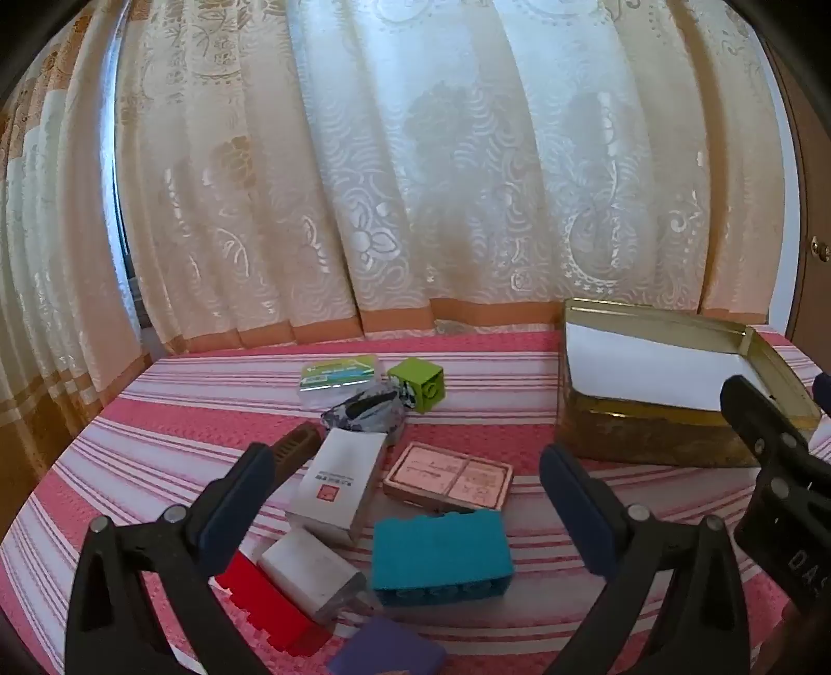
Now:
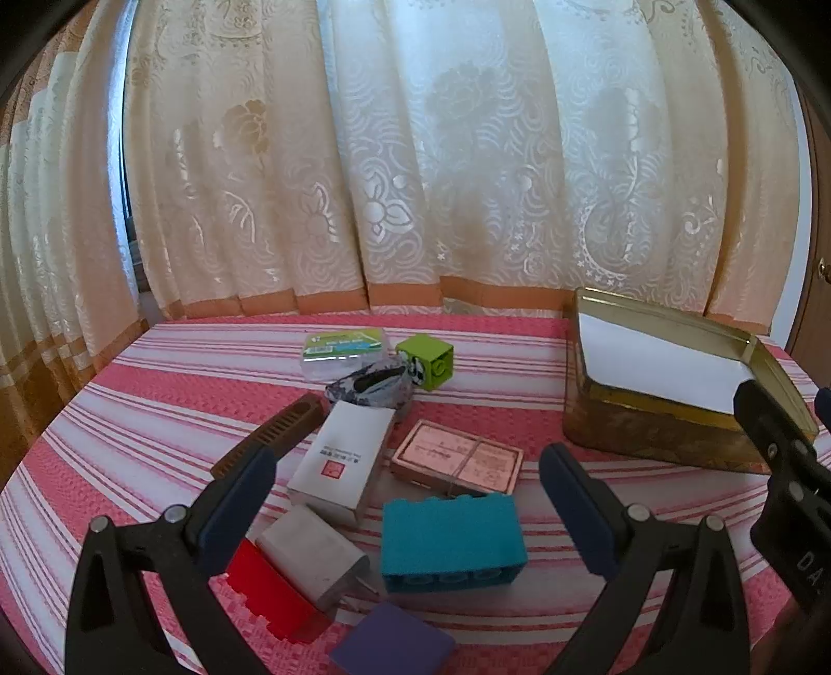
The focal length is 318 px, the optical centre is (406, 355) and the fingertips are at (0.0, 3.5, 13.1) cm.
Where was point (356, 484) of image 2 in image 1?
[350, 506]
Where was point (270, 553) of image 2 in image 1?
[270, 571]
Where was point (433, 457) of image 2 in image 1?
[424, 477]
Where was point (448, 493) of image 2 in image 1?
[439, 510]
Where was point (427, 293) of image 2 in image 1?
[418, 317]
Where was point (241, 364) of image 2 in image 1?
[242, 395]
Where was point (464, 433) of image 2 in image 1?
[454, 453]
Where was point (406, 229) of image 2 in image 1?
[393, 256]
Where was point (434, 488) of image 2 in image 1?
[426, 507]
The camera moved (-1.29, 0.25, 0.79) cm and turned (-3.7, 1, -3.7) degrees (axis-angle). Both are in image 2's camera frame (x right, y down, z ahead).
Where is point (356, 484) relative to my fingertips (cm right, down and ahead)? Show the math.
Match in image 1: (350, 506)
Lens distortion: too large to triangulate
Depth ≈ 15.6 cm
Right of the camera ≈ -2.6 cm
Down from the camera ≈ 6.8 cm
Offset = (right, down, depth) − fingertips = (-2.6, 6.8, 15.6) − (0.0, 3.5, 13.1) = (-2.6, 3.3, 2.5) cm
Would closing now pinch that exact spot? no
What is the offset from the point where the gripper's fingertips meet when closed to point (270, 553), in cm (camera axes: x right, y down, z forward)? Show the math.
Match in image 1: (270, 571)
Lens distortion: too large to triangulate
Depth ≈ 12.3 cm
Right of the camera ≈ -6.6 cm
Down from the camera ≈ 9.7 cm
Offset = (right, down, depth) − fingertips = (-6.6, 9.7, 12.3) − (0.0, 3.5, 13.1) = (-6.6, 6.2, -0.8) cm
Would closing now pinch that exact spot? no
